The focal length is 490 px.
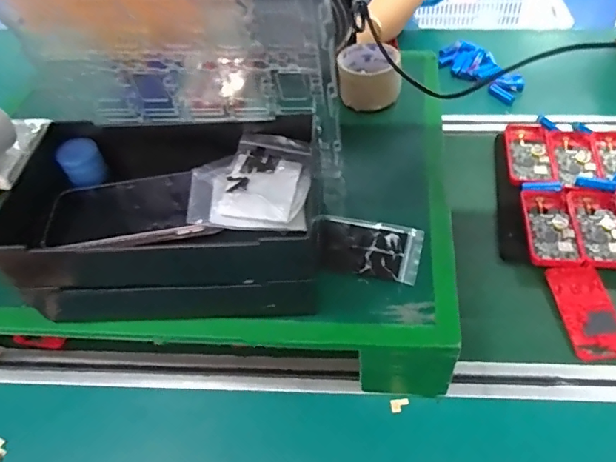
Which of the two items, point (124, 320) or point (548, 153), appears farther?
point (548, 153)

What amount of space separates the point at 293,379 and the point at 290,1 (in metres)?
0.368

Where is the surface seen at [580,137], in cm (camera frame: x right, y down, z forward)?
(41.2, -14.1, 71.6)

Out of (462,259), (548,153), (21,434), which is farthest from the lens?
(548,153)

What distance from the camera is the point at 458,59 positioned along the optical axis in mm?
876

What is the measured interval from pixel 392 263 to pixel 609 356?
264 mm

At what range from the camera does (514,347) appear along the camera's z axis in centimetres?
53.1

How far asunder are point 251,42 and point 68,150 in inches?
8.54

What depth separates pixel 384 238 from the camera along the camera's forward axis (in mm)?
503

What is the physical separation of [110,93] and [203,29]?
12.6 cm

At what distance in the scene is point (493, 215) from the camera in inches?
25.85

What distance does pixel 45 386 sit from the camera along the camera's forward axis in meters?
0.559

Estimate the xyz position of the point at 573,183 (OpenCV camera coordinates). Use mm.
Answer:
(366, -66, 652)

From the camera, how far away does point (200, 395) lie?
54.1 centimetres

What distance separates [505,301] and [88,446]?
480mm

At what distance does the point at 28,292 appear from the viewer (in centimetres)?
61.3

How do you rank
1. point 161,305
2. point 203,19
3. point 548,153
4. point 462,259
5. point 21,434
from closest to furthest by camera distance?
point 203,19
point 161,305
point 21,434
point 462,259
point 548,153

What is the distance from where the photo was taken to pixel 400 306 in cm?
45.3

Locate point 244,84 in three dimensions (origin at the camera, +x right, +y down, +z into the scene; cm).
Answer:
(-5.6, -13.2, 46.0)

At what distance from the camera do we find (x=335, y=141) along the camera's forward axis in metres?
0.514

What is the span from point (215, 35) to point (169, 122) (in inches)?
4.92

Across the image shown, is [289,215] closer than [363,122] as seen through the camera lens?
Yes
